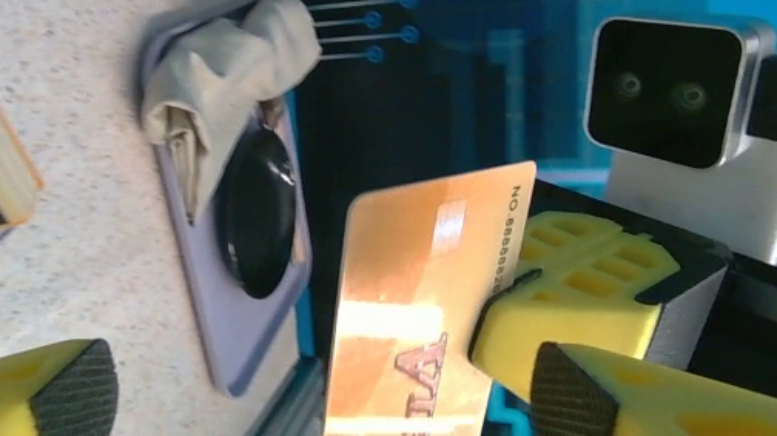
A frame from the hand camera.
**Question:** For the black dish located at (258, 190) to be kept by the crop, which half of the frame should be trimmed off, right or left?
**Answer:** right

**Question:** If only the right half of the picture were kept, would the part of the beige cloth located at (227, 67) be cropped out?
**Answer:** yes

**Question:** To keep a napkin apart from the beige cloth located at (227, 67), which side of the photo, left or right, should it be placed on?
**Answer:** right

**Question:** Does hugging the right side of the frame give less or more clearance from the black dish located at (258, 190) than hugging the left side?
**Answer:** more

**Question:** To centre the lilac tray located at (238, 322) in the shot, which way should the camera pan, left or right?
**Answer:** left

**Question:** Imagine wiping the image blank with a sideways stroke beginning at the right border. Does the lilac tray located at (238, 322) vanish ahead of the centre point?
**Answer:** no

